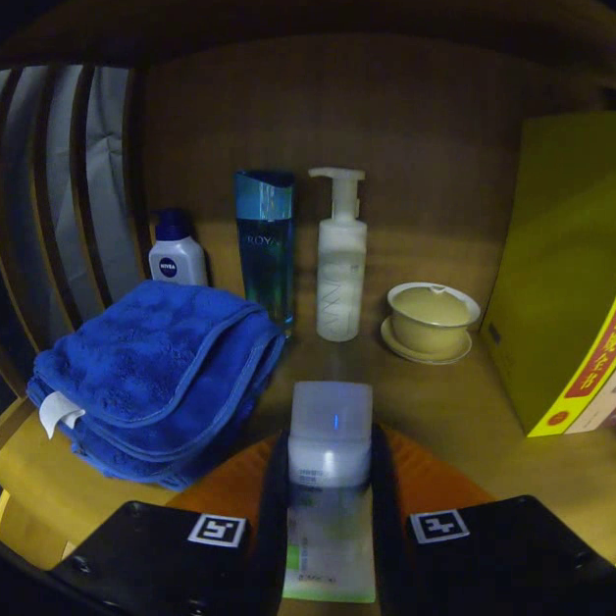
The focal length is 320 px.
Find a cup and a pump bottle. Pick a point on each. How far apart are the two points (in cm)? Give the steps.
Cup: pixel (431, 321), depth ≈ 25.5 cm
Pump bottle: pixel (340, 258), depth ≈ 27.8 cm
Difference in the image plane ≈ 9.6 cm
Depth difference = 27.8 − 25.5 = 2.3 cm
Total distance = √(difference in the image plane² + depth difference²) = √(9.6² + 2.3²) = 9.9 cm
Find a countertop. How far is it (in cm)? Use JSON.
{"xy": [480, 425], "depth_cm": 21.8}
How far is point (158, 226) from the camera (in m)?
0.296
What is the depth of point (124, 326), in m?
0.204
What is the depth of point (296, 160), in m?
0.275
